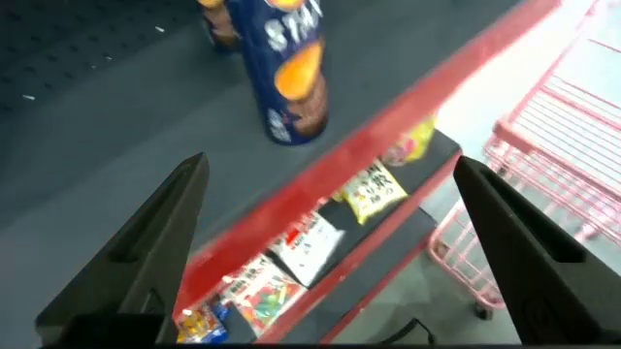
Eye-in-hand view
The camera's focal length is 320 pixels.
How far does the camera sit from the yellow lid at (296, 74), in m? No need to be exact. approx. 0.23 metres
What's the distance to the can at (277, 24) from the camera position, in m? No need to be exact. approx. 0.19 metres
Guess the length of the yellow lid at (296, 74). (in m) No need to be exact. approx. 0.04 metres
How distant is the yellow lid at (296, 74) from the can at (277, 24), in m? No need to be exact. approx. 0.04 metres
